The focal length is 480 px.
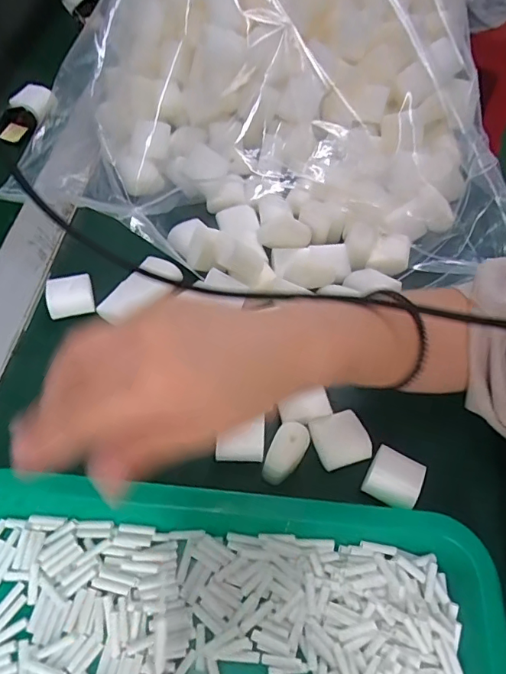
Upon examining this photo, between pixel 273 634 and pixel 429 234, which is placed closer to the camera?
pixel 273 634

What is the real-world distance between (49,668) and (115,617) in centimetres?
4.0

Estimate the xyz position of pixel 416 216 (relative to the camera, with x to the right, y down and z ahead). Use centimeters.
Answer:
(14.0, -10.3, 41.4)

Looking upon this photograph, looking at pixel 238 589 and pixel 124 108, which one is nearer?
pixel 238 589

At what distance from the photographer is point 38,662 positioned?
264mm

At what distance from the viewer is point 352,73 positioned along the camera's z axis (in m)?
0.471

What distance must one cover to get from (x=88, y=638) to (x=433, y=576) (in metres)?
0.206

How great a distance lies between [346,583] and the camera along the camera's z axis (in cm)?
28.8

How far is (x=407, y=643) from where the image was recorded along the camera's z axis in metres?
0.276

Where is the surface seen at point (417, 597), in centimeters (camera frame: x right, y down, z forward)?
(9.8, 15.6, 28.9)

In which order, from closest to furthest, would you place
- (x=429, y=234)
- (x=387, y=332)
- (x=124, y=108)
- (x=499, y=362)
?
1. (x=387, y=332)
2. (x=499, y=362)
3. (x=429, y=234)
4. (x=124, y=108)

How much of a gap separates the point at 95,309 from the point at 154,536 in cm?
18.0

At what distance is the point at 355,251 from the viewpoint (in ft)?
1.351

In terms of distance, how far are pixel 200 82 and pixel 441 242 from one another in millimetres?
276

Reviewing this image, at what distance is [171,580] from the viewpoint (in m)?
0.292

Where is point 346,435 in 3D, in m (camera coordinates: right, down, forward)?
(0.065, 0.069, 0.337)

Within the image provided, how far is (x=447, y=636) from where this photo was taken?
0.276m

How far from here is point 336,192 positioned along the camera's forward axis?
0.437m

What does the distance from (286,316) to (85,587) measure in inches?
7.77

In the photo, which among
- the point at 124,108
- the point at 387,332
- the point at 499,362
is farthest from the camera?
the point at 124,108

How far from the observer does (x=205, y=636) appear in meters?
0.278

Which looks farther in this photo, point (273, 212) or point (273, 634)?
point (273, 212)

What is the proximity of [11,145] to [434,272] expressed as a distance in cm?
44.0
